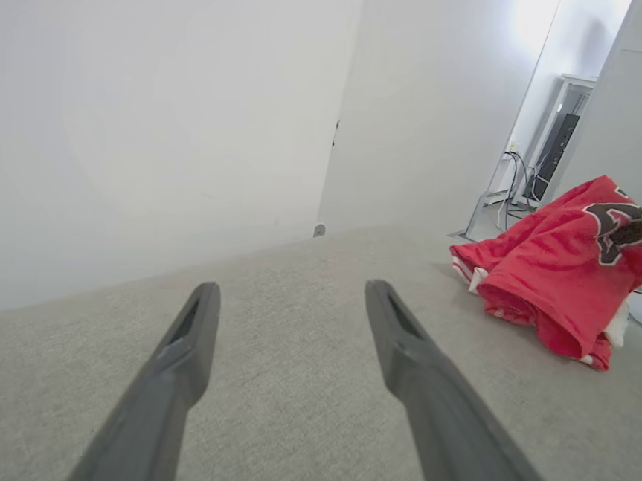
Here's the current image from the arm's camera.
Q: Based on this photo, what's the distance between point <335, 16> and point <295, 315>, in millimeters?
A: Approximately 468 millimeters.
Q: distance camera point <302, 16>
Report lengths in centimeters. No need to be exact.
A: Approximately 50 centimeters.
